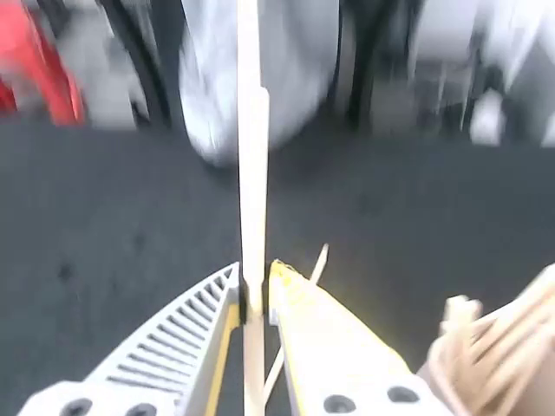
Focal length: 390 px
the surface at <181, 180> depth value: 18.8 inches
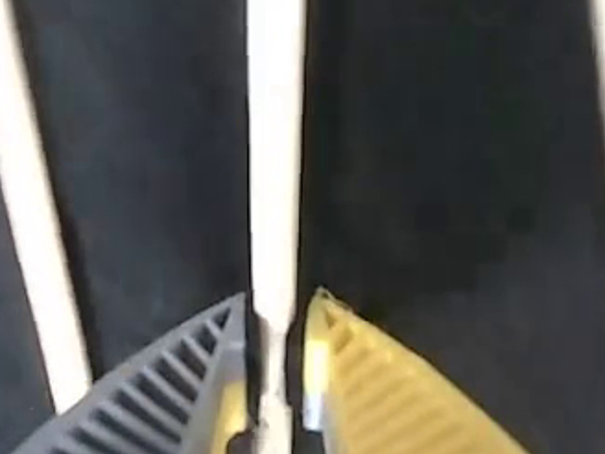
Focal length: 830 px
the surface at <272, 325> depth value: 5.4 inches
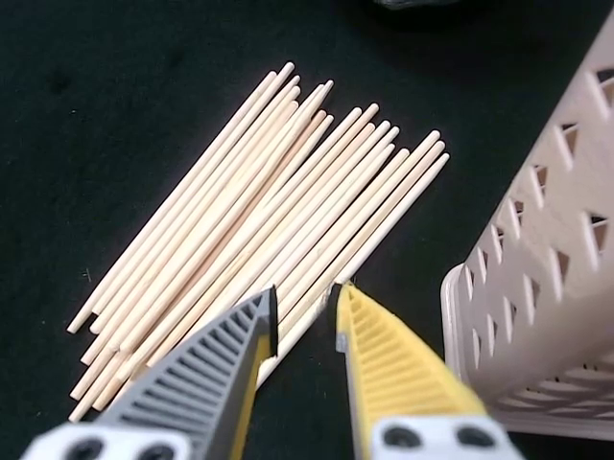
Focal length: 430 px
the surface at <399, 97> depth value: 11.0 inches
